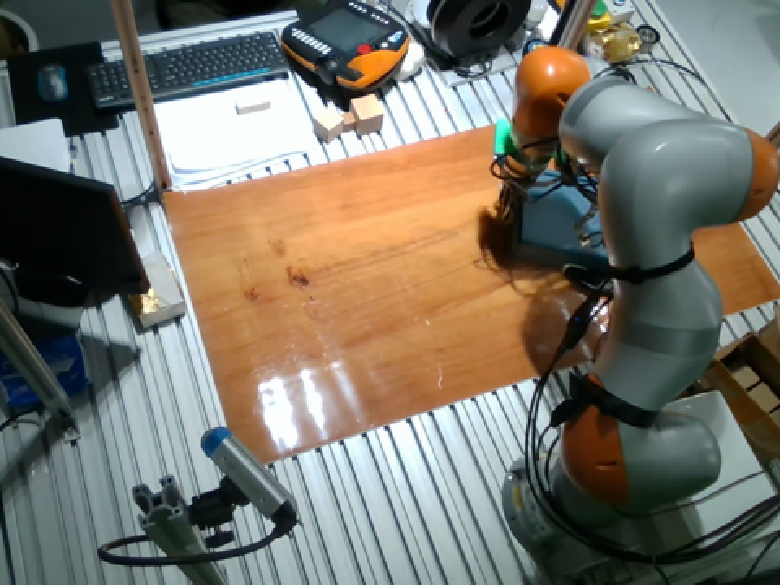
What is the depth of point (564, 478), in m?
0.993
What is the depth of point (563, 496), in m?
1.011
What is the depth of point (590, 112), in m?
1.028
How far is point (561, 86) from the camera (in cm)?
116.9
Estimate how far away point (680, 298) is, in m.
0.893
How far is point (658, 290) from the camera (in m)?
0.897
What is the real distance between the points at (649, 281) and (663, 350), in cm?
9.0
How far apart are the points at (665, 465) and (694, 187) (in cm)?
36.0
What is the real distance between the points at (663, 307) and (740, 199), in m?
0.153
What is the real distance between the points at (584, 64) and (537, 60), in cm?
8.1
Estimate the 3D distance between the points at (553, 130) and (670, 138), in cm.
40.6
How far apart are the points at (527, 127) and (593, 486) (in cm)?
61.6
